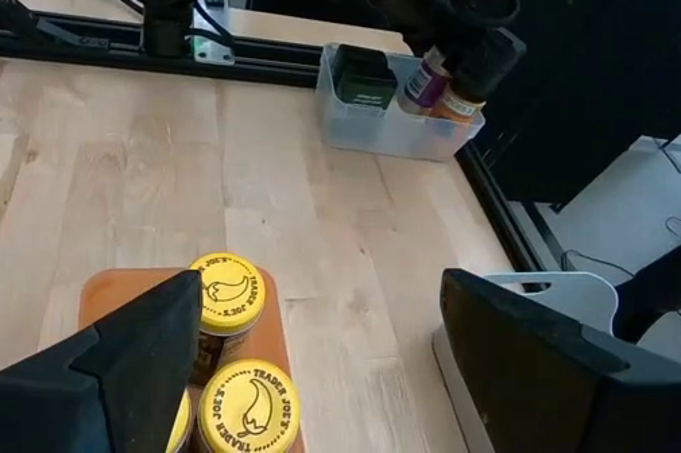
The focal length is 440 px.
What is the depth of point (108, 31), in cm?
53.9
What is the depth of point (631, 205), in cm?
207.4
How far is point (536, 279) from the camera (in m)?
0.35
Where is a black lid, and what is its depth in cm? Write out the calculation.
Location: (488, 61)
Opposite edges: (461, 94), (511, 32)
Size in pixels = sqrt((511 - 461)^2 + (94 - 32)^2) = 80 px
Physical size: about 7.7 cm
Distance from the camera = focal length * physical size / size in pixels = 440 * 7.7 / 80 = 42.4 cm
